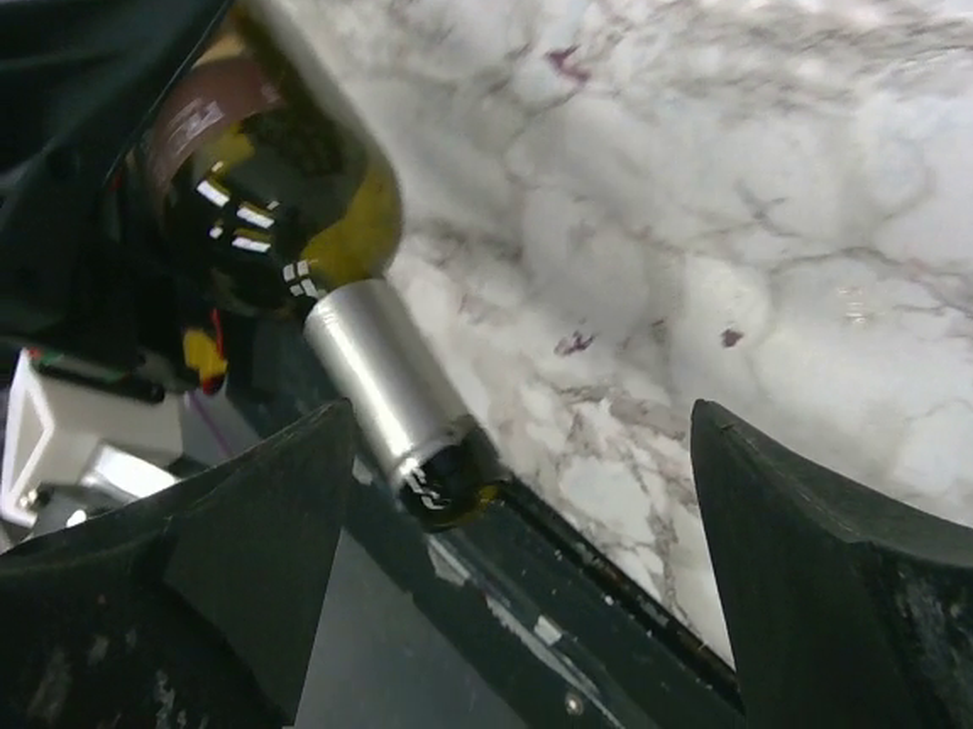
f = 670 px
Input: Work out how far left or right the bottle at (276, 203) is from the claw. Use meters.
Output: Left: 0.070 m.
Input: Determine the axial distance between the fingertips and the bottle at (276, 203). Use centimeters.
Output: 6.5 cm.
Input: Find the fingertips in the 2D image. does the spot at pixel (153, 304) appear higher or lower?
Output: Higher.
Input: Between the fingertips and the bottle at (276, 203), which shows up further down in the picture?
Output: The fingertips.
